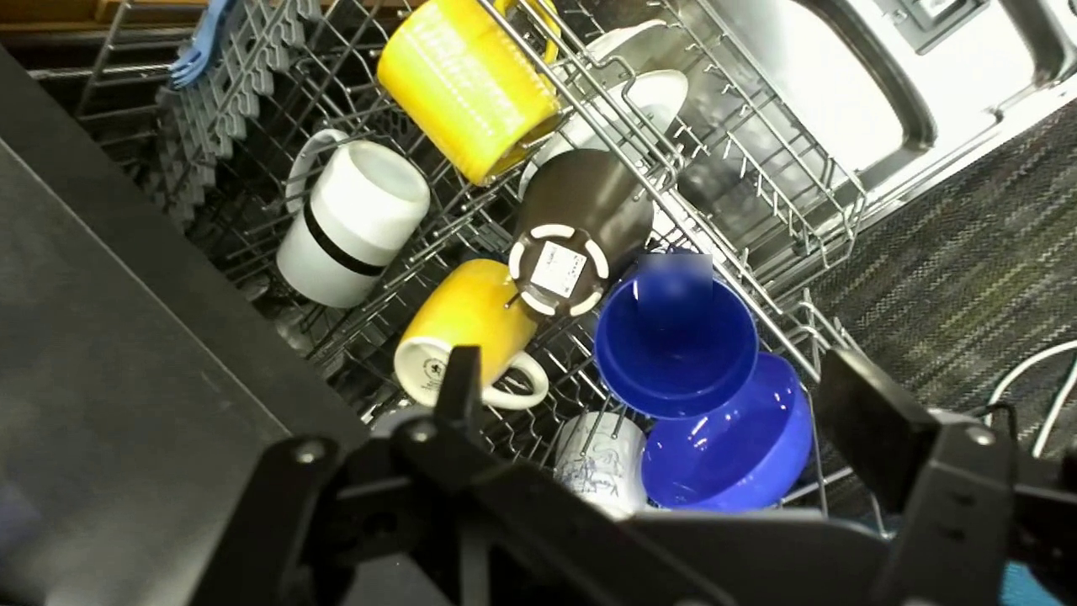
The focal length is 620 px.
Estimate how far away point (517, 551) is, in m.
0.08
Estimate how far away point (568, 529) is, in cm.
8.3
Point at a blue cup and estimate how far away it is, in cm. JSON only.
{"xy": [675, 333], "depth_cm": 46.2}
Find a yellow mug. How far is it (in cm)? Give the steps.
Location: (458, 77)
Opposite edges: (420, 128), (515, 44)
Span in pixels = √((515 - 420)² + (128 - 44)²) = 127 px
Physical span ≈ 7.9 cm
Distance = focal length · physical span / span in pixels = 620 · 7.9 / 127 = 38.6 cm
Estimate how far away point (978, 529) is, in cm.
8.4
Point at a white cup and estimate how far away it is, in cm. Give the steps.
Location: (360, 215)
Opposite edges: (290, 285), (387, 148)
Span in pixels = √((387 - 290)² + (285 - 148)²) = 168 px
Physical span ≈ 13.2 cm
Distance = focal length · physical span / span in pixels = 620 · 13.2 / 168 = 48.7 cm
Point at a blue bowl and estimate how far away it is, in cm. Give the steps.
Location: (724, 457)
Opposite edges: (657, 502), (807, 402)
Span in pixels = √((807 - 657)² + (502 - 402)²) = 180 px
Physical span ≈ 12.4 cm
Distance = focal length · physical span / span in pixels = 620 · 12.4 / 180 = 42.7 cm
